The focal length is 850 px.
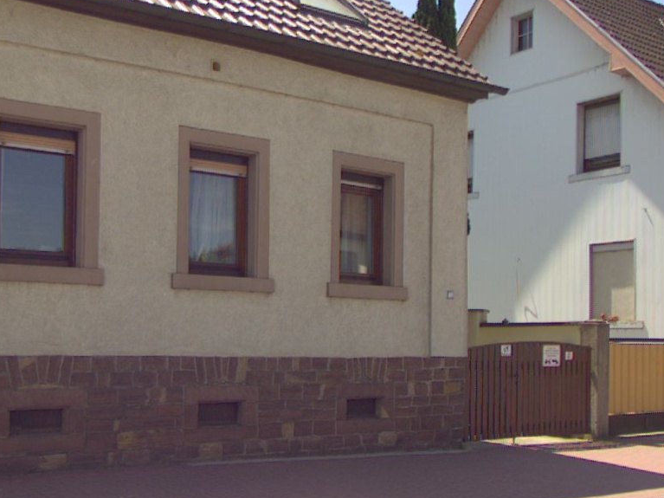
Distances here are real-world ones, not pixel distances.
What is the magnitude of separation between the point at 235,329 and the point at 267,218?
1.31m

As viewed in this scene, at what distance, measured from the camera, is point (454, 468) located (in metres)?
9.52

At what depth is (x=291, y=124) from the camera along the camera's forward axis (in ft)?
33.7

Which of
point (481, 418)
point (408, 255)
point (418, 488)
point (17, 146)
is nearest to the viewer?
point (17, 146)

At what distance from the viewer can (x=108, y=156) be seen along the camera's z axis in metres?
2.18

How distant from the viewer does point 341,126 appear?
10848 millimetres

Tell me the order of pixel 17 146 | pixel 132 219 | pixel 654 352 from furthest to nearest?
1. pixel 654 352
2. pixel 132 219
3. pixel 17 146

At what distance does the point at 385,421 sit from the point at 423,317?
1.45 meters

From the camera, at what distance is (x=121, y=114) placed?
7.43 ft

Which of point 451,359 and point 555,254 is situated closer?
point 451,359

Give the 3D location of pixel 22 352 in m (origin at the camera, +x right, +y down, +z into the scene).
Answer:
(-0.73, 0.23, 1.93)

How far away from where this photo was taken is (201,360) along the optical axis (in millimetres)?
9209

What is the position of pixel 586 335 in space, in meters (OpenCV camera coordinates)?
(3.81, 1.32, 14.16)

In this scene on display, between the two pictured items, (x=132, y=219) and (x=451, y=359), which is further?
(x=451, y=359)

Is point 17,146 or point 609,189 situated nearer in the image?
point 17,146

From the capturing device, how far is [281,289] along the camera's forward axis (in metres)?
10.00

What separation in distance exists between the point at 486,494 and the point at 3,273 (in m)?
6.96

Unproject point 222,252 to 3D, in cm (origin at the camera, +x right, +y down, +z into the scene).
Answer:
(-133, 3, 1030)

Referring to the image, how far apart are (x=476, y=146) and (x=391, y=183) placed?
10543mm

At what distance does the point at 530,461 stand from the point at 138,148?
9.04 metres

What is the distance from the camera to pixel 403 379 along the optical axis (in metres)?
11.3

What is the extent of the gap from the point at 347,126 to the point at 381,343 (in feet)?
8.68

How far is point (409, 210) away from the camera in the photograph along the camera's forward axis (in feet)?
38.1
